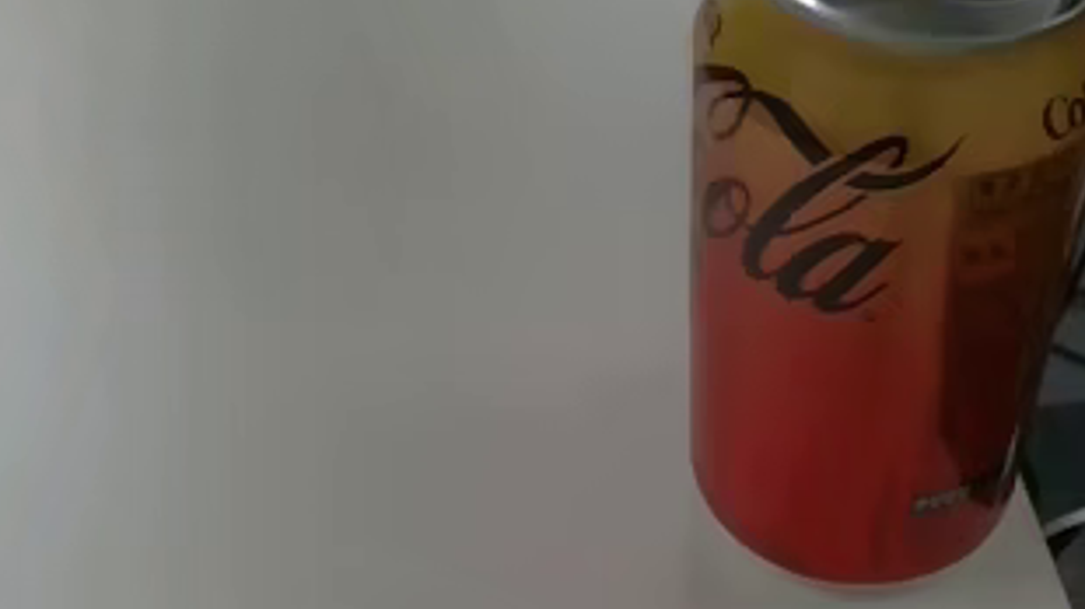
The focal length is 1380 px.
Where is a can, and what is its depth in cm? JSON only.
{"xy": [904, 225], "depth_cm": 19.9}
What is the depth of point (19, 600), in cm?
26.7
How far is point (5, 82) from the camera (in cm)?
38.9
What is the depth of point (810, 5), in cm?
19.2
